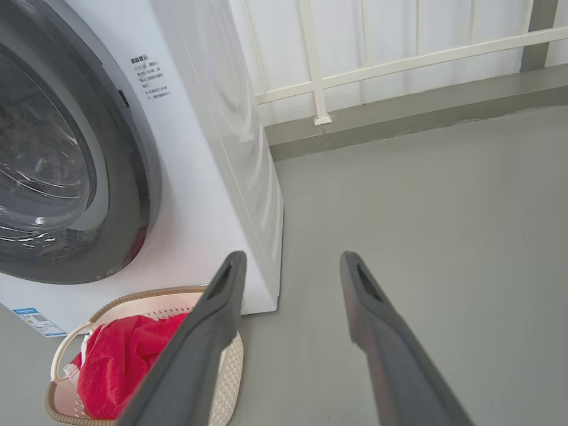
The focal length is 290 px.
distance camera to the white railing at (380, 69): 123.9 cm
farther object (the spot at pixel (564, 400) | the spot at pixel (283, 115)): The spot at pixel (283, 115)
the spot at pixel (448, 29) camera range: 117.4 cm
true distance the spot at pixel (283, 115) to the white railing at (380, 69): 45.4 cm
proximity winner the spot at pixel (533, 109) vs the spot at pixel (309, 316): The spot at pixel (309, 316)
